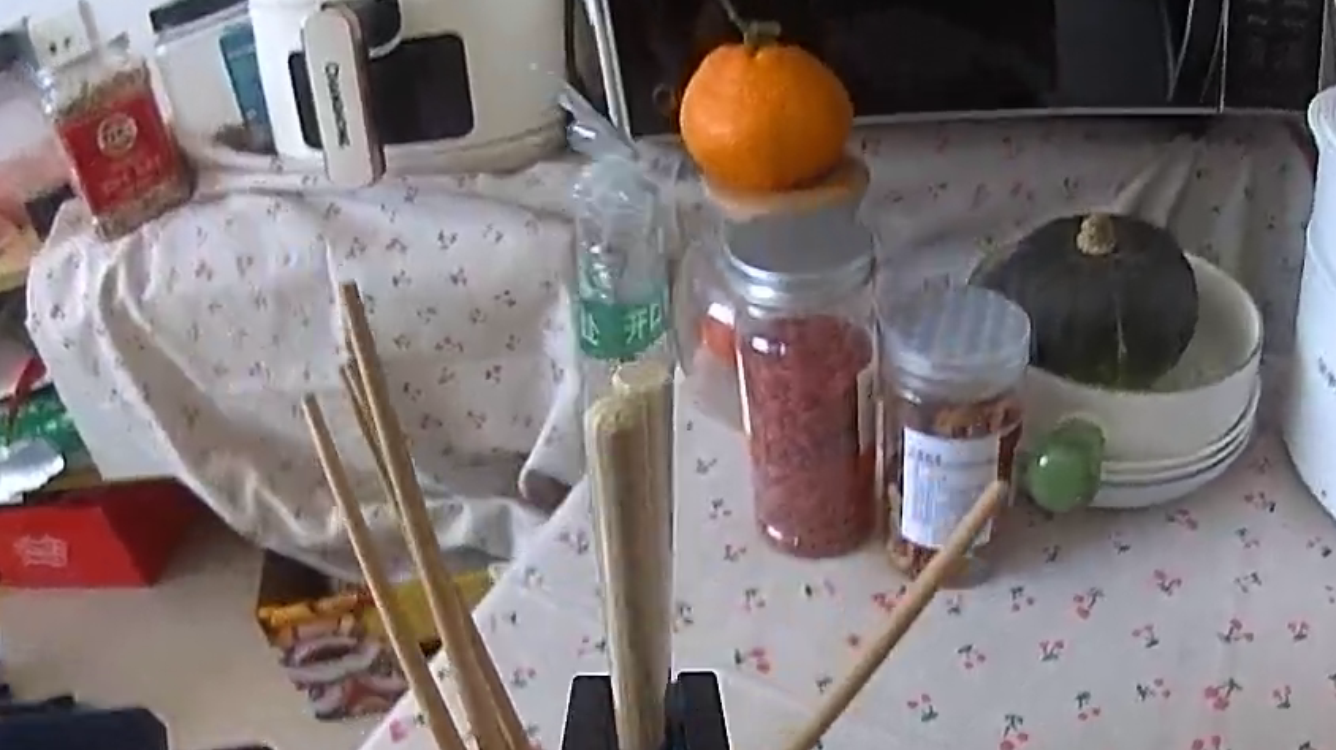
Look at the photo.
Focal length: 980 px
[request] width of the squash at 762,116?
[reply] approx. 82 millimetres
